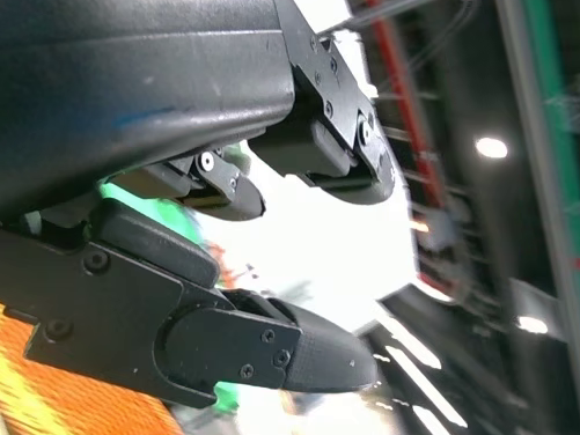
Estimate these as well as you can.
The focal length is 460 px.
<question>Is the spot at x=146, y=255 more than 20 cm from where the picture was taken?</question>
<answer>No</answer>
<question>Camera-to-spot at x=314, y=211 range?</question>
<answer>202 cm</answer>
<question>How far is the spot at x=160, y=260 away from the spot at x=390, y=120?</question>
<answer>417 cm</answer>
